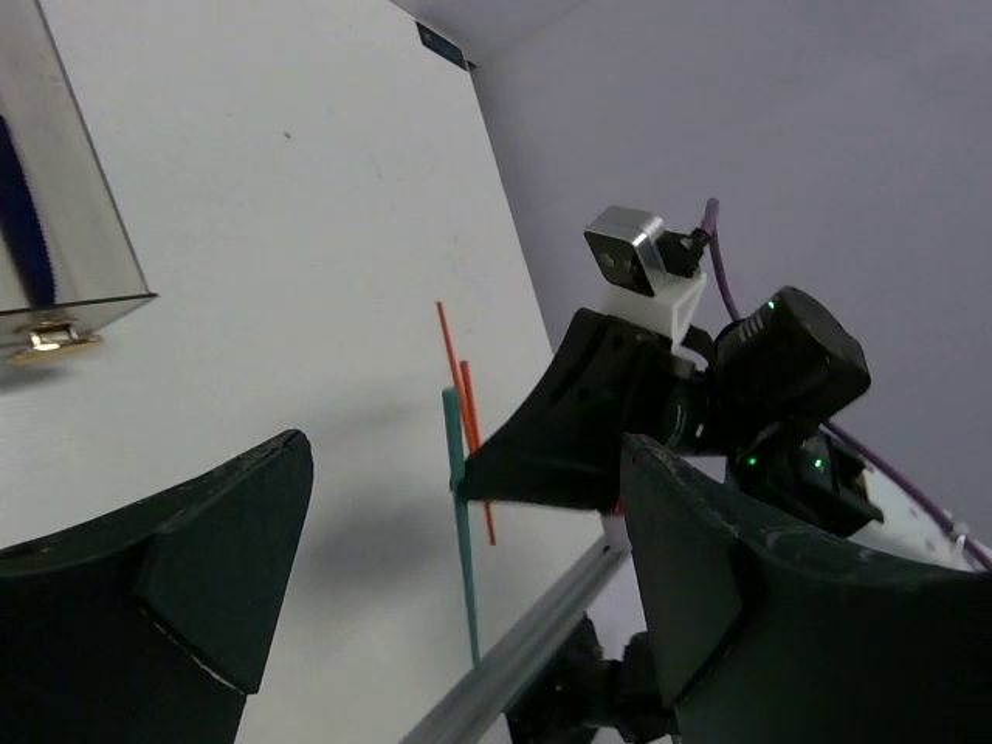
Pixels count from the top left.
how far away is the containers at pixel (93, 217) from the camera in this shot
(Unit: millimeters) 313
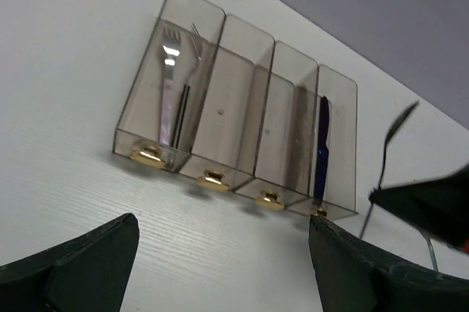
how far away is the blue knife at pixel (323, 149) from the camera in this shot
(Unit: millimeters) 500
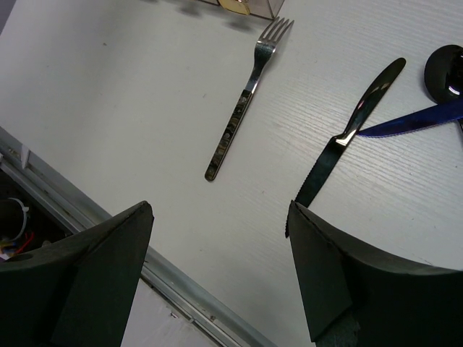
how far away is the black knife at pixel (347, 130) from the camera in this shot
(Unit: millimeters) 296
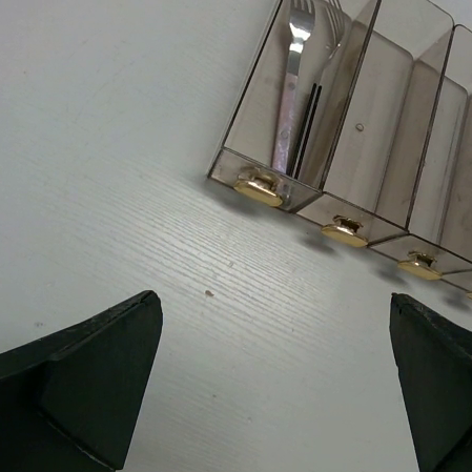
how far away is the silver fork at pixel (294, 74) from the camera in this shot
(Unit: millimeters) 371
